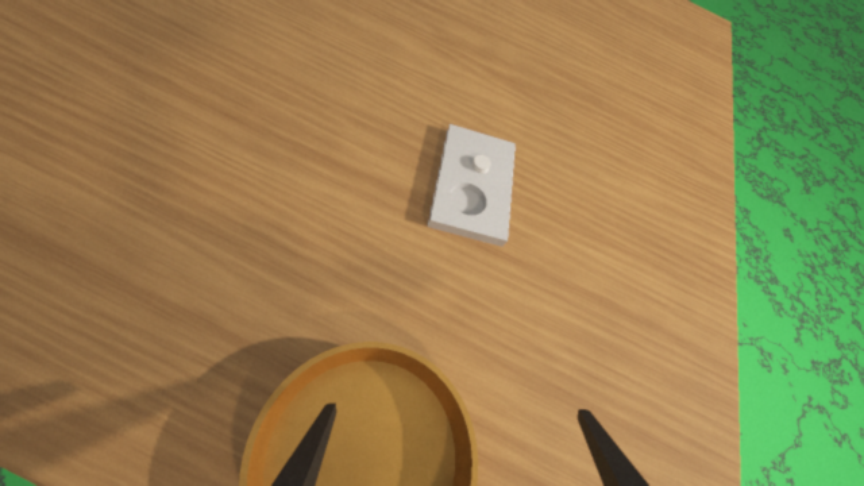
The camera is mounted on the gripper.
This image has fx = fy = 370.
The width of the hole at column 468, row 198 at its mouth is 1.2 inches.
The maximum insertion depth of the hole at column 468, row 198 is 0.3 inches.
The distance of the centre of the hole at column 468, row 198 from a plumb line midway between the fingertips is 6.4 inches.
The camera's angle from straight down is 30°.
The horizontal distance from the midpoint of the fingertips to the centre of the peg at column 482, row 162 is 7.8 inches.
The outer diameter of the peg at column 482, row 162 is 0.6 inches.
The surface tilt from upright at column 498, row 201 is 90°.
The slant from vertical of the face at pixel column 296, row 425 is 90°.
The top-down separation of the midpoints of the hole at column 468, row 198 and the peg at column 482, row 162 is 1.4 inches.
